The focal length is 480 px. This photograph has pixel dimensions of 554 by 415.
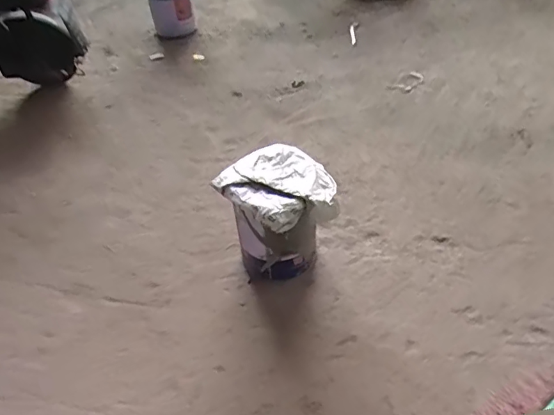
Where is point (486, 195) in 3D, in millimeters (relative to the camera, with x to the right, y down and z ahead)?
(787, -43, 1814)

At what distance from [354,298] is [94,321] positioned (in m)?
0.798

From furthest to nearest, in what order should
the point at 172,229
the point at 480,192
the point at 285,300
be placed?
the point at 480,192 > the point at 172,229 > the point at 285,300

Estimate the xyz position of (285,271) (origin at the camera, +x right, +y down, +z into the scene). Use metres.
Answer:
(0.027, 0.200, 1.504)

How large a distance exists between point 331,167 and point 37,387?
1.262m

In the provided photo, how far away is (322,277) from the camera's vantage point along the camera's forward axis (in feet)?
5.079

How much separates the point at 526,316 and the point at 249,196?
879 millimetres

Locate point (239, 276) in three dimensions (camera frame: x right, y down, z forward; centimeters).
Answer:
(-12.2, 22.5, 156.9)

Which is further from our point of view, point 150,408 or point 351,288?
point 351,288

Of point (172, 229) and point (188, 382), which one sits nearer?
point (188, 382)

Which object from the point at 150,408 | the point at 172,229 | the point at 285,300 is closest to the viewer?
the point at 150,408

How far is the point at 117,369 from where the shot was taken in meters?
1.337

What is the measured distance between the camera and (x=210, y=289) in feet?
4.916

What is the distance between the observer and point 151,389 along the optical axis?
4.300 ft

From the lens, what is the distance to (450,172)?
1937mm

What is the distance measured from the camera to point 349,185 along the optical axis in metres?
1.893

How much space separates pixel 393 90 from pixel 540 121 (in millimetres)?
703

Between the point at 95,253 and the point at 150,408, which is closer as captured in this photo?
the point at 150,408

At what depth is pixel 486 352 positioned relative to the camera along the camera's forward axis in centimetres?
132.3

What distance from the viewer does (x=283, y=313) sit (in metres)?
1.452

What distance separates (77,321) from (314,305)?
28.92 inches

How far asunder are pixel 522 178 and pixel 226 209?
46.05 inches

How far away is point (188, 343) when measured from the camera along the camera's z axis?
4.442 ft
